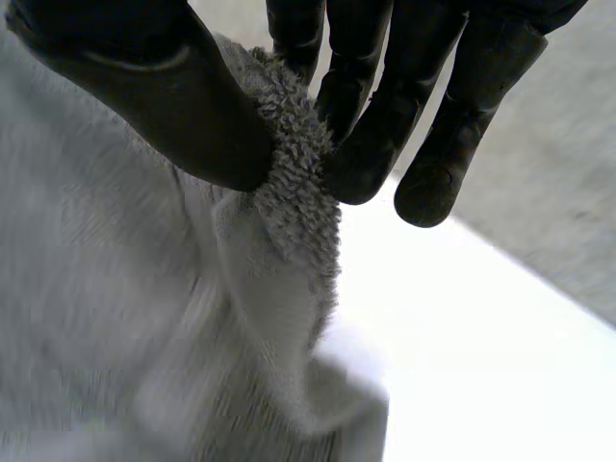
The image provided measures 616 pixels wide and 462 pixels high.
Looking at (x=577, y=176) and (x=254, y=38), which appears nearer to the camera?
(x=577, y=176)

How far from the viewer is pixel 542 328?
49.9 cm

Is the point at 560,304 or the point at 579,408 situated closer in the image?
the point at 579,408

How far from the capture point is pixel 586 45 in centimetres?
47.7

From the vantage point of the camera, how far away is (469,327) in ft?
1.513

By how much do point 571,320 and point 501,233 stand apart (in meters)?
0.152

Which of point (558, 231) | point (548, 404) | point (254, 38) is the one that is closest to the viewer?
point (548, 404)

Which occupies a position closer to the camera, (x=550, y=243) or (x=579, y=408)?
(x=579, y=408)

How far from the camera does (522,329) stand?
0.487 meters

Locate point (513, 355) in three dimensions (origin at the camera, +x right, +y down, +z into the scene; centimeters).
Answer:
(25.3, 15.5, 45.6)

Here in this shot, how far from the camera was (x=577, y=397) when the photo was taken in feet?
1.453

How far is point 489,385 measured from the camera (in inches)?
16.57

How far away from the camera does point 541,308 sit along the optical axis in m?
0.525

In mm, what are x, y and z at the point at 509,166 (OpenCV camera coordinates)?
(303, -90, 557)

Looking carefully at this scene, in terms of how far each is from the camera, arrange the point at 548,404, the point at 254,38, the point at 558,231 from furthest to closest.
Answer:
the point at 254,38
the point at 558,231
the point at 548,404

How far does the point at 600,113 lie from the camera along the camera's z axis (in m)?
0.485

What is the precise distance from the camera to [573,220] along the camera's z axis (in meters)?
0.530

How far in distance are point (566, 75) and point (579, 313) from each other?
0.332 metres

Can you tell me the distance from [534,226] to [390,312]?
0.288 m

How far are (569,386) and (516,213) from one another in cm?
24.2

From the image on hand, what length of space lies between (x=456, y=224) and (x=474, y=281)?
0.119 meters

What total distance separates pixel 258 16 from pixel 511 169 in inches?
21.03

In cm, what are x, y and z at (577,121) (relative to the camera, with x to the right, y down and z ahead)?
(36.4, -14.1, 50.0)
